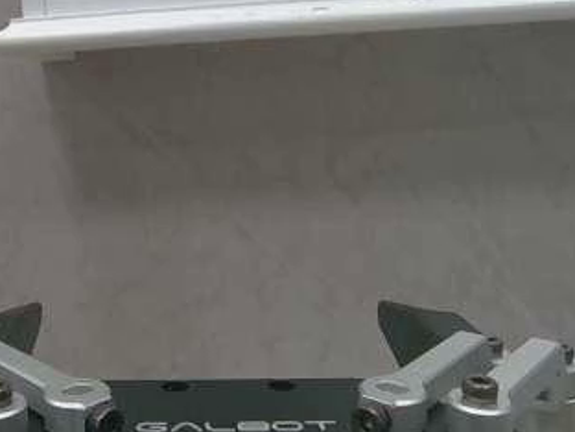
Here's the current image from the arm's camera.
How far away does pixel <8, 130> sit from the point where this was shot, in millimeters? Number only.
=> 450
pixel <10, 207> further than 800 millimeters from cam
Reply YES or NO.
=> NO
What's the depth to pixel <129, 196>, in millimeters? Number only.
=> 461
